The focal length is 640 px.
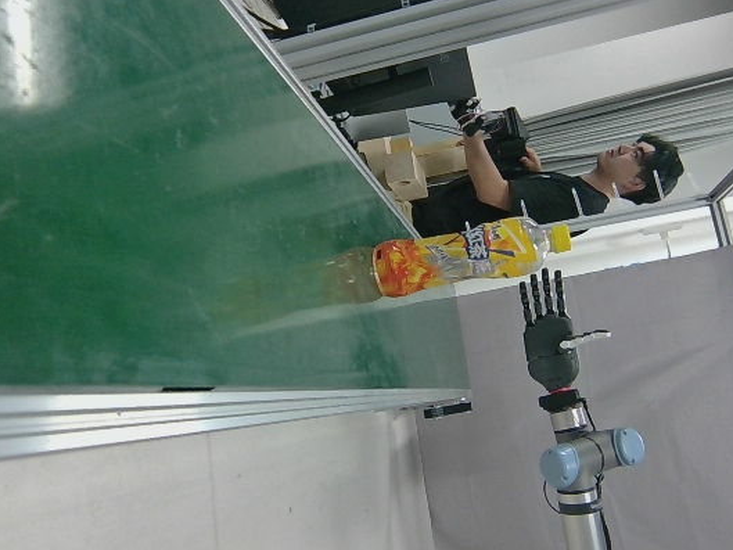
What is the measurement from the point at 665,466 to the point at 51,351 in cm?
173.8

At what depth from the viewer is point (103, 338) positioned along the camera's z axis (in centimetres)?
23.5

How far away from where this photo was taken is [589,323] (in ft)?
5.787

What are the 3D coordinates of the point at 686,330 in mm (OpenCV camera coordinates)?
(852, 148, 1667)

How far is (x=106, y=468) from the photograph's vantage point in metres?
0.543

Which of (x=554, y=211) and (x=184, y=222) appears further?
(x=554, y=211)

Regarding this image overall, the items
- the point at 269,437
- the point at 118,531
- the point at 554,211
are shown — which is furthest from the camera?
the point at 554,211

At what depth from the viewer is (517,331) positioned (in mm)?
1789

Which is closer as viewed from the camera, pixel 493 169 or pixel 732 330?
pixel 732 330

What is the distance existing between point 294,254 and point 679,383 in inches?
59.70

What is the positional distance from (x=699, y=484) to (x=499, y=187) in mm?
1013

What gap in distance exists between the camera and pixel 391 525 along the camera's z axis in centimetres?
137.7

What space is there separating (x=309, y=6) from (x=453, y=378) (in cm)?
75.8

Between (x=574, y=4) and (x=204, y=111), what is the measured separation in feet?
1.674

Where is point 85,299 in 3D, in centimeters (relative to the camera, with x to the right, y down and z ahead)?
(-9.8, 0.9, 22.7)

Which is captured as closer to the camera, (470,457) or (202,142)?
(202,142)

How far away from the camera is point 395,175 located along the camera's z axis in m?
2.092

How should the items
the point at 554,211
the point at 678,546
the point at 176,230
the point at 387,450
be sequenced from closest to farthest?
the point at 176,230, the point at 387,450, the point at 678,546, the point at 554,211

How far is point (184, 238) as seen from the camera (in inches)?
11.92

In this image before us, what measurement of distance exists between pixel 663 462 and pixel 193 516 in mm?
1384

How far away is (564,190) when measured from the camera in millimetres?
2015

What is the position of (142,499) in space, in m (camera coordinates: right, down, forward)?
(-0.200, 0.200, 0.583)

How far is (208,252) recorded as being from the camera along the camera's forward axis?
0.325 m
